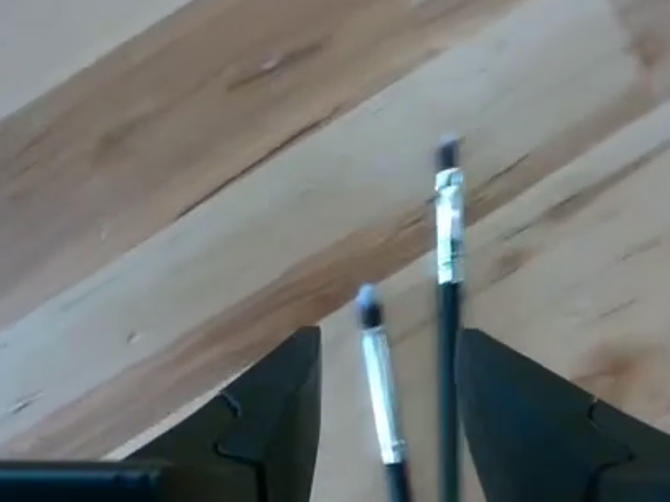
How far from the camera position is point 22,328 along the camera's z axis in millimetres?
138

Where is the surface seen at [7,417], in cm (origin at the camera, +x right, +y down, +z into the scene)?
(-8.8, 4.4, 14.0)

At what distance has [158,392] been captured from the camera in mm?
145

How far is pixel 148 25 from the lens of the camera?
133 mm

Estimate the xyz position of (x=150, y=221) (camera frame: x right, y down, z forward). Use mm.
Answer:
(-48, -8, 139)

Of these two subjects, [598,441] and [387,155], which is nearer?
[598,441]

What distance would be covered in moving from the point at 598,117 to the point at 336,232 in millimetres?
81

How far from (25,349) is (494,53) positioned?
0.148 m

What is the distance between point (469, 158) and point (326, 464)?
0.315 feet

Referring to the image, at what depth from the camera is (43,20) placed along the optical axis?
0.130 metres

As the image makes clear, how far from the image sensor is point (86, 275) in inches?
5.45

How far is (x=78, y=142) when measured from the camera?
0.440 ft

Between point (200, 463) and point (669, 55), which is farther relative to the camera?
point (669, 55)

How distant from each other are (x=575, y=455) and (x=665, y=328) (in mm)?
127

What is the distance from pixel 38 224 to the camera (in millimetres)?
136

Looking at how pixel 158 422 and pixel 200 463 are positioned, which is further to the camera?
pixel 158 422

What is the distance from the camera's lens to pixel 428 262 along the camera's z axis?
5.88 inches

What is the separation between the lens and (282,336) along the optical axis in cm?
14.7

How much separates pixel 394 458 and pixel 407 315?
0.142 feet

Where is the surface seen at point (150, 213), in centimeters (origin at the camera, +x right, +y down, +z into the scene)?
(-4.8, -1.0, 13.9)
